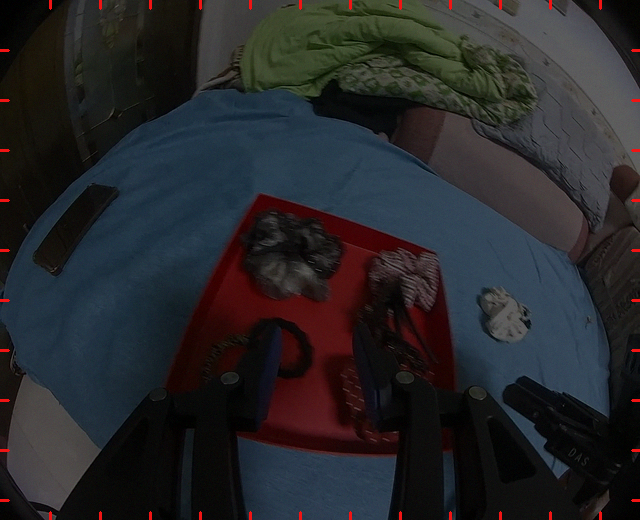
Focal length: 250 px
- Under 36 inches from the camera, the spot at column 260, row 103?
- yes
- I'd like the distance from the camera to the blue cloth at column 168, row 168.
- ~12.2 inches
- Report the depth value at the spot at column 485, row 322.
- ~11.1 inches
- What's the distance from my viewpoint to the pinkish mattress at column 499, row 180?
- ~19.6 inches
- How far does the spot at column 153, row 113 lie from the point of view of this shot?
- ~25.1 inches
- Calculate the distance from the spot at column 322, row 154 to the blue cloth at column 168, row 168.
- ~10.8 inches
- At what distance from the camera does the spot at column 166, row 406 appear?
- ~2.4 inches
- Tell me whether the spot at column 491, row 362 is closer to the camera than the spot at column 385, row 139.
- yes
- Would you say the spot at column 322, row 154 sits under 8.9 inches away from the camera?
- no
